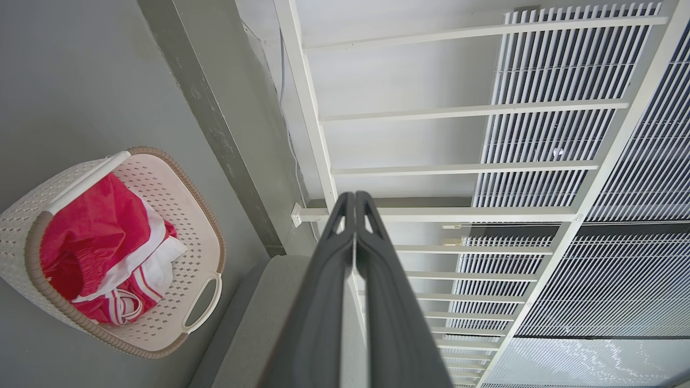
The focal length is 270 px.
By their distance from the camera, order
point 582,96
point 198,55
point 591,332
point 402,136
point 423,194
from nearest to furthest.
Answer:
point 198,55 < point 582,96 < point 402,136 < point 423,194 < point 591,332

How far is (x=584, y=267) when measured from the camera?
1115 millimetres

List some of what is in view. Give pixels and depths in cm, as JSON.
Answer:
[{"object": "basket", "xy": [191, 215], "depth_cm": 48.3}]

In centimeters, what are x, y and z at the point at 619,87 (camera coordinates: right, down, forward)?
(71.6, -25.7, 64.6)

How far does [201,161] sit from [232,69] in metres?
0.253

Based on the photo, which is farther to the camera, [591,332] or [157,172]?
[591,332]

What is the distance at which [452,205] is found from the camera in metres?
1.195

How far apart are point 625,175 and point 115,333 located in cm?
141.1

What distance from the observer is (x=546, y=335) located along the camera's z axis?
1.486m

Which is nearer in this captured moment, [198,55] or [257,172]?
[198,55]

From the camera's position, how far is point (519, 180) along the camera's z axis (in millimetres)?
867

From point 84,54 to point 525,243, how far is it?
1.444 meters

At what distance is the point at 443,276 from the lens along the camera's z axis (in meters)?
1.169

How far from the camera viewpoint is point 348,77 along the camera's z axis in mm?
928

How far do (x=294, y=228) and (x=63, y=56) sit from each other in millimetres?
807

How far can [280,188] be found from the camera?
0.938 meters

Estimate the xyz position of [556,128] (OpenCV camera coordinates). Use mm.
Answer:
(599, -162, 726)

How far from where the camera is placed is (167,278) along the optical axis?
48.2 centimetres
